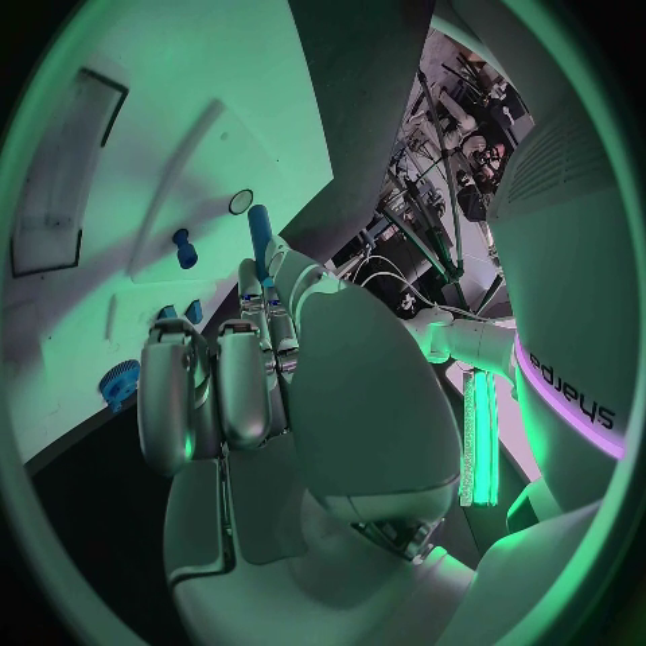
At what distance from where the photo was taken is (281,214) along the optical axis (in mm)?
194

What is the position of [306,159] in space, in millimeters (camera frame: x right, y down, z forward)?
(-11, -123, 144)

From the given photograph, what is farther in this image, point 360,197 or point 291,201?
point 360,197

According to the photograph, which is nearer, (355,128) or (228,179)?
(228,179)

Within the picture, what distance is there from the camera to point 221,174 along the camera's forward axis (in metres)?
0.094

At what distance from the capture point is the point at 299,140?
11.9 centimetres

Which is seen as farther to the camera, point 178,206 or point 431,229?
point 431,229

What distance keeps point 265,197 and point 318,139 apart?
6.4cm

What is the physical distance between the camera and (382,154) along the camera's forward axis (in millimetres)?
231

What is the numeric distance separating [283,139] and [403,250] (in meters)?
1.420

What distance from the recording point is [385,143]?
20.6 centimetres

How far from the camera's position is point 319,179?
0.189 meters

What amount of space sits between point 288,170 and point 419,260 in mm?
1418

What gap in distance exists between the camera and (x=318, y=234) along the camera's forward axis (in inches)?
13.98

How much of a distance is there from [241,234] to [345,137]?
0.446 ft

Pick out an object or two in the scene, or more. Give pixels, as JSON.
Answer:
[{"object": "blue cylindrical peg", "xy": [259, 238]}]

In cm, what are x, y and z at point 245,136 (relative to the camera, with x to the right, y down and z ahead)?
(-4.5, -9.3, 8.6)

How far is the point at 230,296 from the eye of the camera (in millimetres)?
279
